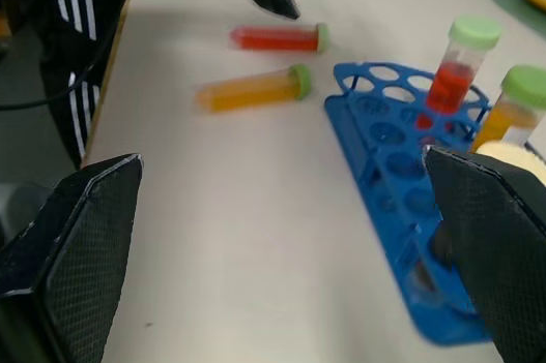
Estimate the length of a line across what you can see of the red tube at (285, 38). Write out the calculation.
Physical size ~ 11.2 cm
Opposite edges: (231, 38), (326, 38)
Size in pixels = 326 - 231 = 95 px
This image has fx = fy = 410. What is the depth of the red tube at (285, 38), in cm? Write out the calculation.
Distance = focal length * physical size / size in pixels = 410 * 11.2 / 95 = 48.3 cm
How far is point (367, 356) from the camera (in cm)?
23.3
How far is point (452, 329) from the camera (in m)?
0.240
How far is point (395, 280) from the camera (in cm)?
27.0
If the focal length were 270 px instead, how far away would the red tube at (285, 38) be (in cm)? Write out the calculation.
Distance = focal length * physical size / size in pixels = 270 * 11.2 / 95 = 31.8 cm
